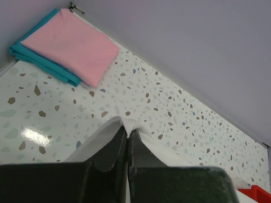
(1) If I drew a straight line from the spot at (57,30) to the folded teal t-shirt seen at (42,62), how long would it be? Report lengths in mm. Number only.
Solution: 115
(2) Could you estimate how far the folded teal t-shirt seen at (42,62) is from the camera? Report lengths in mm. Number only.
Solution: 450
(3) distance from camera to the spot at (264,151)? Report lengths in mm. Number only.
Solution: 828
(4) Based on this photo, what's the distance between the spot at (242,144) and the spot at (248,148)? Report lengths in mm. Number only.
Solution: 45
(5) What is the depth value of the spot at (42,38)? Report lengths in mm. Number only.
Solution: 461
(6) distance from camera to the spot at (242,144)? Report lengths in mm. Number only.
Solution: 765
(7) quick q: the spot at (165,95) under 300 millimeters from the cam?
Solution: no
